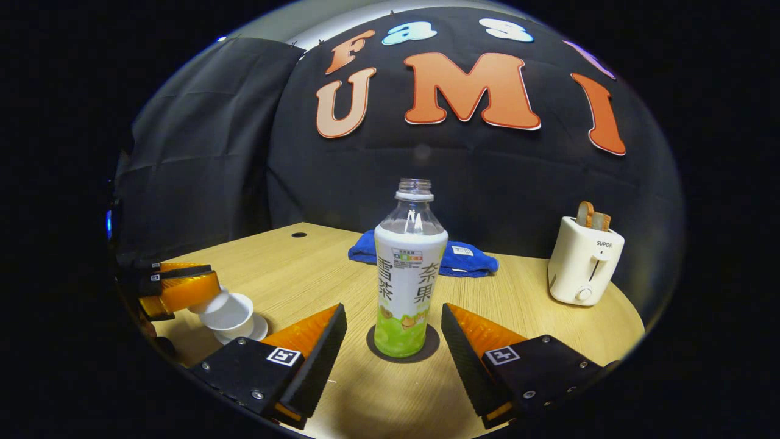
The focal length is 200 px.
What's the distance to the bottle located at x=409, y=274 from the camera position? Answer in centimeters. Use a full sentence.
The bottle located at x=409, y=274 has a depth from the camera of 12.7cm.
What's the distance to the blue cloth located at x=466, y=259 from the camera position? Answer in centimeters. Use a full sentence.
The blue cloth located at x=466, y=259 has a depth from the camera of 38.2cm.
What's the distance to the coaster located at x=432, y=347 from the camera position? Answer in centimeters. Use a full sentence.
The coaster located at x=432, y=347 has a depth from the camera of 18.4cm.
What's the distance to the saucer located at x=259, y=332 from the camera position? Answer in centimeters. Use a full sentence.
The saucer located at x=259, y=332 has a depth from the camera of 16.4cm.
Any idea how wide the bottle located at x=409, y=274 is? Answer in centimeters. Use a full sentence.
Side to side, the width of the bottle located at x=409, y=274 is about 4.4cm.
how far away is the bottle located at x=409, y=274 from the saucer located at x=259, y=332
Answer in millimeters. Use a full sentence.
The saucer located at x=259, y=332 and the bottle located at x=409, y=274 are 211mm apart.
